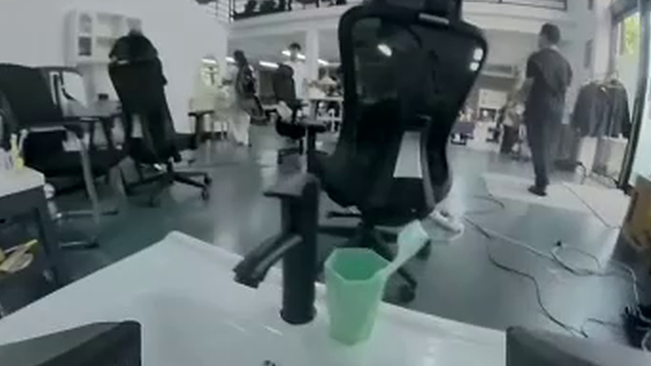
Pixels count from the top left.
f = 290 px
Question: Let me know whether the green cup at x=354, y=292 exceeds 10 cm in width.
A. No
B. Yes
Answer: A

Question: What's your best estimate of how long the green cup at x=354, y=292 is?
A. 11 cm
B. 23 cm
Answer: A

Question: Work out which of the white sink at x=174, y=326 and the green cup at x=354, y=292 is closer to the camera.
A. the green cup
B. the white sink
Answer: A

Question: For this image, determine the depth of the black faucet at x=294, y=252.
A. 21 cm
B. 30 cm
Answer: B

